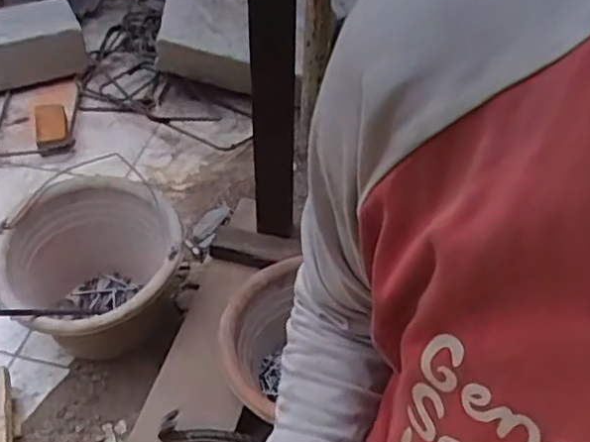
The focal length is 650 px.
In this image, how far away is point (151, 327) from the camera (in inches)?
36.24

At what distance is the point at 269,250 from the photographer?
0.939 meters

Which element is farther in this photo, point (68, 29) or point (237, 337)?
point (68, 29)

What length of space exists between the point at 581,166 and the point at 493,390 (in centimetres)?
9.7

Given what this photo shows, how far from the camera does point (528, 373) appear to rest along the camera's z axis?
9.85 inches

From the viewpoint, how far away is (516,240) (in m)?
0.238

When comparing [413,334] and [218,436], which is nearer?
[413,334]

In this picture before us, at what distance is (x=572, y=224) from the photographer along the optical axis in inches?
8.79

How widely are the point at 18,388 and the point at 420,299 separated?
28.81 inches

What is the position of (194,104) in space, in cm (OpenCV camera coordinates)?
(-19.7, -22.6, 128.6)

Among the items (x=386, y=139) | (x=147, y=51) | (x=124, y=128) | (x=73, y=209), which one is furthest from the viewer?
(x=147, y=51)

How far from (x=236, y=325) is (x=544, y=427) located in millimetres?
530

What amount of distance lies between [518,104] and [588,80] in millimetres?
24

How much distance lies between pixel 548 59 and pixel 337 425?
11.46 inches

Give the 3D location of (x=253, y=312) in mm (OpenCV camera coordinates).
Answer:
(-51, 112, 787)

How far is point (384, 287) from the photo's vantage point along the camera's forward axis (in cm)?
29.8

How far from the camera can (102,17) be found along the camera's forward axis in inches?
62.92

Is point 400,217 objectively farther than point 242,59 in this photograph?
No

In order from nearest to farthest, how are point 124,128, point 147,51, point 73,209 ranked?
point 73,209
point 124,128
point 147,51

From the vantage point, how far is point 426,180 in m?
0.265

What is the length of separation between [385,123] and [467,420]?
0.131 metres

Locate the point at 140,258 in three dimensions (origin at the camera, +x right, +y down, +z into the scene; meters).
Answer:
(-0.234, 0.056, 0.967)

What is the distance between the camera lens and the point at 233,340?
73.4cm
